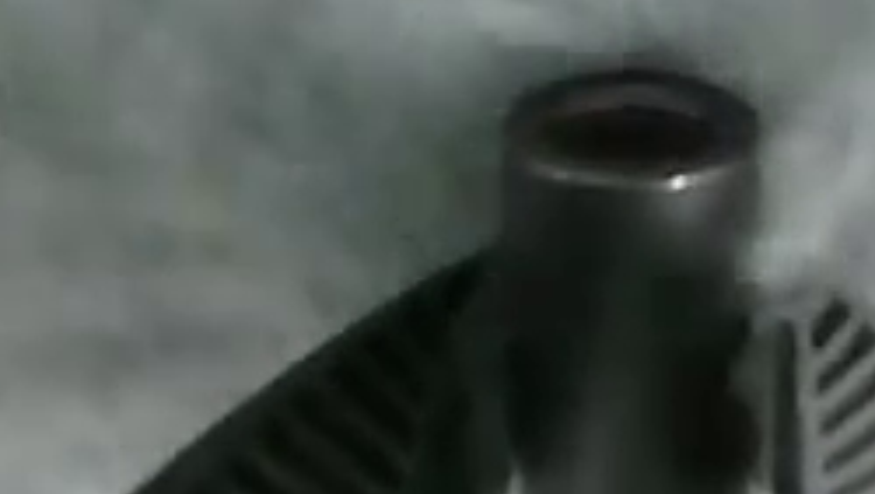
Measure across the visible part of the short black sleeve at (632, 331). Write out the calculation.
Real span ≈ 1.9 cm
Edges: (488, 331), (750, 331)
Span in pixels = 750 - 488 = 262 px
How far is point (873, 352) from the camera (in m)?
0.111
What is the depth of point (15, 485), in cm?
12.9
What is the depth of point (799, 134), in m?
0.112
